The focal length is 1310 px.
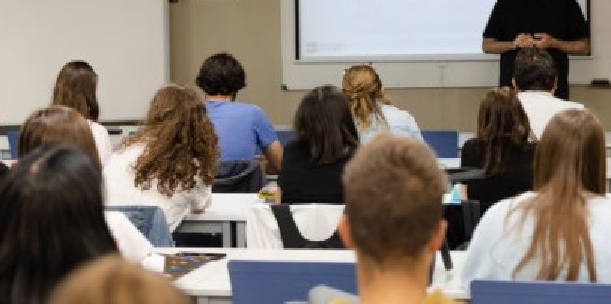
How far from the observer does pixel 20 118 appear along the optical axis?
9.73 metres

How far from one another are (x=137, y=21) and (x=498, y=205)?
669cm

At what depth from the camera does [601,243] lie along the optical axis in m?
3.31

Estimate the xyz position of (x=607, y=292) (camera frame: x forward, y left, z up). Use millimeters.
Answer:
(3057, -699, -326)

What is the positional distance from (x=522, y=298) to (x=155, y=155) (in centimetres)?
223

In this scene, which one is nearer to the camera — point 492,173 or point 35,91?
point 492,173

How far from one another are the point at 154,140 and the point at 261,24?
5.20 metres

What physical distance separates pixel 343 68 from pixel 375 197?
26.1 feet

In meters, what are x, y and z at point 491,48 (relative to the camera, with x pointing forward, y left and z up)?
(8.94, -1.26, 0.70)

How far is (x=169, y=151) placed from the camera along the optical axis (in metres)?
5.04

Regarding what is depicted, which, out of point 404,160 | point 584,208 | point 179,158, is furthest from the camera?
point 179,158

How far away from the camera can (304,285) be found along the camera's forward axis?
3.46 m

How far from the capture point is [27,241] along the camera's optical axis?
6.97 ft

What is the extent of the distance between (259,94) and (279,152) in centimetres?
382

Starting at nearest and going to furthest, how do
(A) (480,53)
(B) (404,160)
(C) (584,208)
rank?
(B) (404,160) → (C) (584,208) → (A) (480,53)

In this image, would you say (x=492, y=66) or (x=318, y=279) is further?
(x=492, y=66)

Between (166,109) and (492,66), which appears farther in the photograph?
(492,66)

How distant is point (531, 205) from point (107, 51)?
688cm

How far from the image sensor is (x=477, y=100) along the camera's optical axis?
9.82 meters

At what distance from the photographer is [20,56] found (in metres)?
9.76

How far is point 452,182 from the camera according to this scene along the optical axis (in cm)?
511

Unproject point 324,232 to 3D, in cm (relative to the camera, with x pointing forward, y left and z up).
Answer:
(447, -6, -27)

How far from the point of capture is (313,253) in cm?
421
